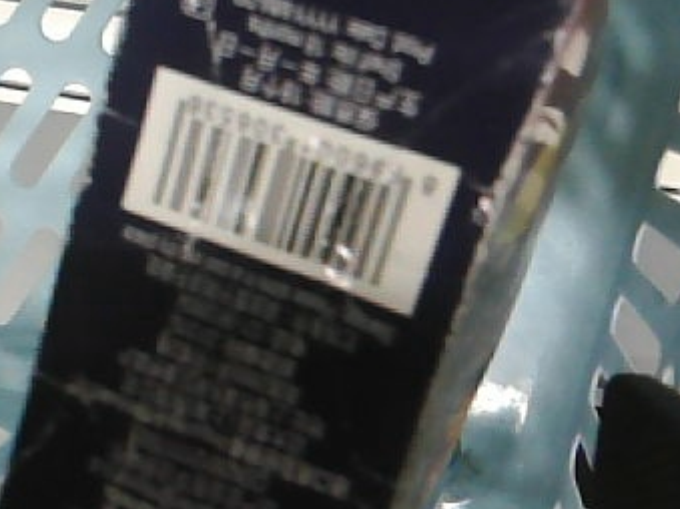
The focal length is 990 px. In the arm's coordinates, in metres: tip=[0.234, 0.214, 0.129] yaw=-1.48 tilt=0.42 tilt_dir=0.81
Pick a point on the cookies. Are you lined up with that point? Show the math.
Cookies: pixel (303, 299)
Where the gripper would land: (283, 454)
Offset right in the picture ~ 0.007 m
Offset up in the picture ~ 0.021 m
Picture right, in the arm's axes = (cos(yaw), sin(yaw)) = (cos(-1.48), sin(-1.48)) = (0.091, -0.996)
Picture up, in the arm's axes = (-sin(yaw), cos(yaw)) = (0.996, 0.091)
Move = offset right * picture right + offset up * picture up = 0.007 * (0.091, -0.996) + 0.021 * (0.996, 0.091) = (0.022, -0.005) m
Target = tip + move = (0.234, 0.214) + (0.022, -0.005) = (0.256, 0.209) m
Length of the move = sqrt(0.022**2 + (-0.005)**2) = 0.023 m
Lined up (within 0.02 m)? 0.023 >= 0.02, so no
